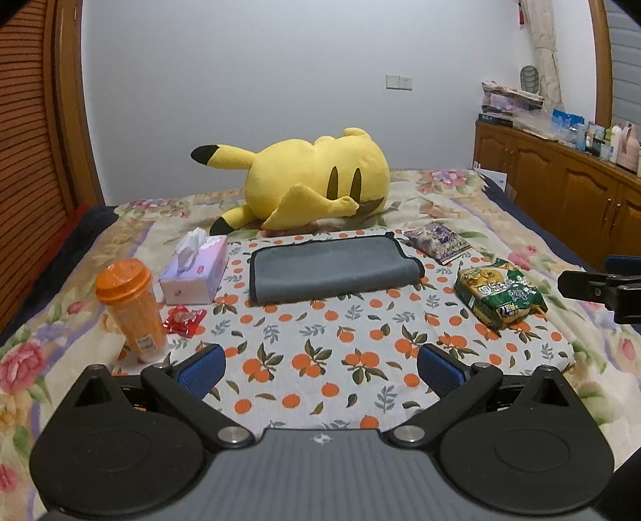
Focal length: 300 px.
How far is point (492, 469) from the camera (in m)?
0.043
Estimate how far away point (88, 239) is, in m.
0.665
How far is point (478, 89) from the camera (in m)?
1.564
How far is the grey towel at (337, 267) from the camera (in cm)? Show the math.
Physical span ≈ 30.6 cm
Opposite edges: (249, 278), (415, 258)
Span in the image = √((415 - 249)² + (278 - 258)²) = 167 px
Distance = focal length · physical span / span in the image = 300 · 30.6 / 167 = 55.0 cm
